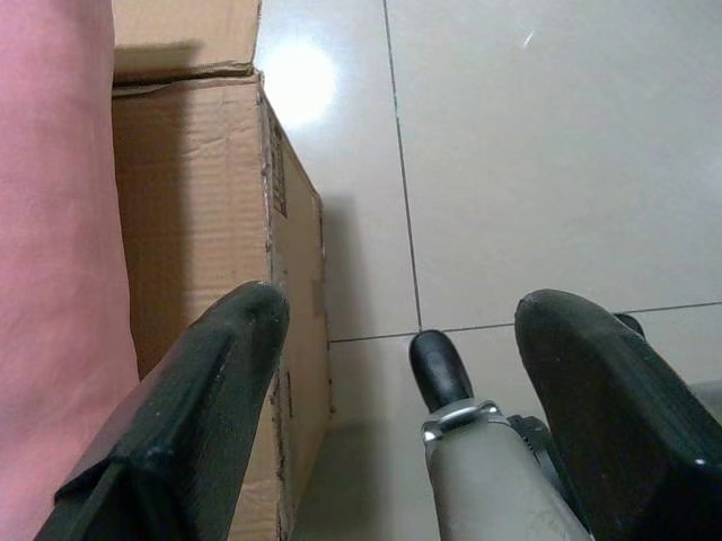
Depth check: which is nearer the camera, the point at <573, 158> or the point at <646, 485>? the point at <646, 485>
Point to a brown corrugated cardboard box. <199, 227>
